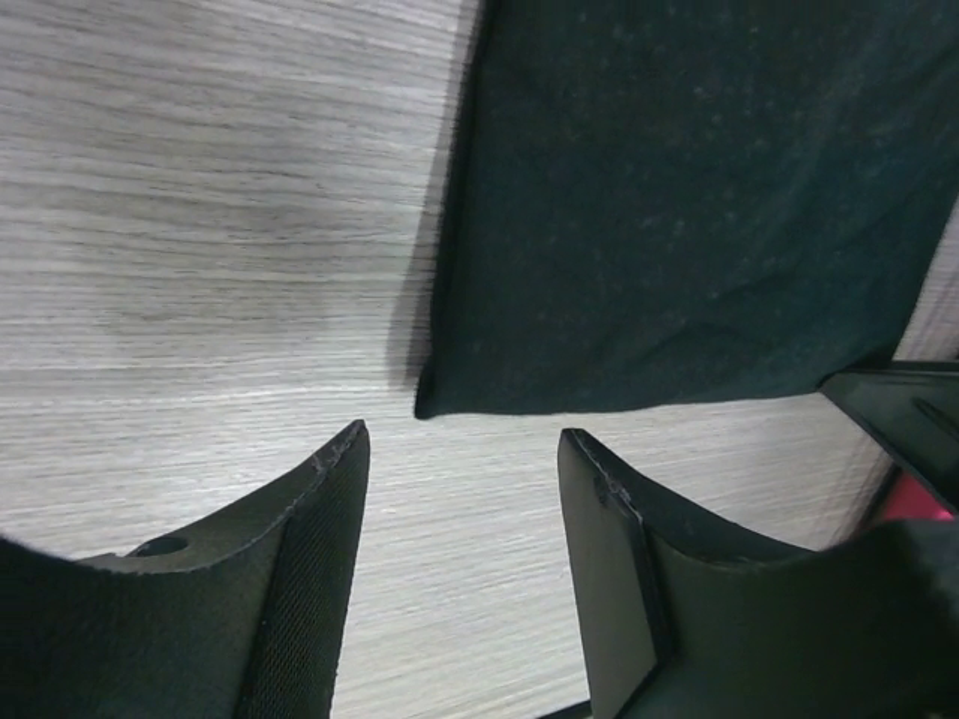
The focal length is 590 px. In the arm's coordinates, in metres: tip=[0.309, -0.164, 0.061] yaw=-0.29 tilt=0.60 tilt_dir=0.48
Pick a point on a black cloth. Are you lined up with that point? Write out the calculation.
Black cloth: at (700, 195)
Going straight down, the gripper lands at: (403, 359)
Offset right in the picture ≈ 0.101 m
Offset up in the picture ≈ 0.045 m
Picture right, in the arm's axes = (cos(yaw), sin(yaw)) = (cos(-0.29), sin(-0.29)) = (0.958, -0.286)
Picture up, in the arm's axes = (-sin(yaw), cos(yaw)) = (0.286, 0.958)
Move = offset right × picture right + offset up × picture up = 0.101 × (0.958, -0.286) + 0.045 × (0.286, 0.958) = (0.110, 0.014) m
Target = tip + move = (0.309, -0.164) + (0.110, 0.014) = (0.419, -0.150) m
Distance to move = √(0.110² + 0.014²) = 0.111 m
Lined up (within 0.02 m)? 0.111 ≥ 0.02, so no
